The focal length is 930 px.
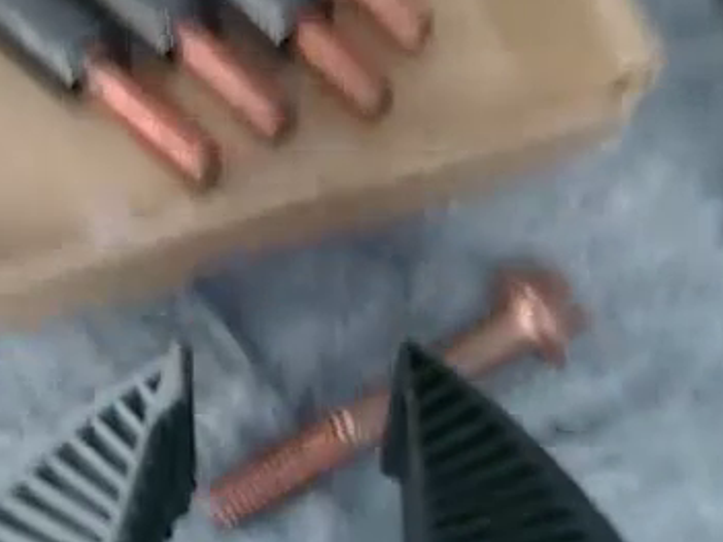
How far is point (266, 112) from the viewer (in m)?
0.18

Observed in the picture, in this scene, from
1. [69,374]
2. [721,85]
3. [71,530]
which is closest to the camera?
[71,530]

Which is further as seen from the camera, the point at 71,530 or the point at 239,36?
the point at 239,36

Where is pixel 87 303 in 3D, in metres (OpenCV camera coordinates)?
(-0.052, 0.006, 0.172)

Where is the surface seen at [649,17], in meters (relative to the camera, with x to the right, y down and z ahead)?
(0.061, -0.054, 0.202)

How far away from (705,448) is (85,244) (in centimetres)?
11.6

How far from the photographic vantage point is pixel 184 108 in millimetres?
190

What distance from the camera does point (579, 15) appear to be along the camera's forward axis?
0.17m

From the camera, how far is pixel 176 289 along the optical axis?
179 mm

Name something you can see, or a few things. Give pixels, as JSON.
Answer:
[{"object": "bolt", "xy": [375, 400]}]

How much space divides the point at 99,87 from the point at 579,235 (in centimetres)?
9.9

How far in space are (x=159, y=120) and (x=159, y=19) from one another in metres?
0.02

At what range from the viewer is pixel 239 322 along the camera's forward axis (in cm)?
17.8

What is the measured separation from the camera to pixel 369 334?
0.585 feet

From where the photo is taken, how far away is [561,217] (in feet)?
0.61

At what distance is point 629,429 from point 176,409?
0.312ft

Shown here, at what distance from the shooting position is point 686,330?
7.15 inches
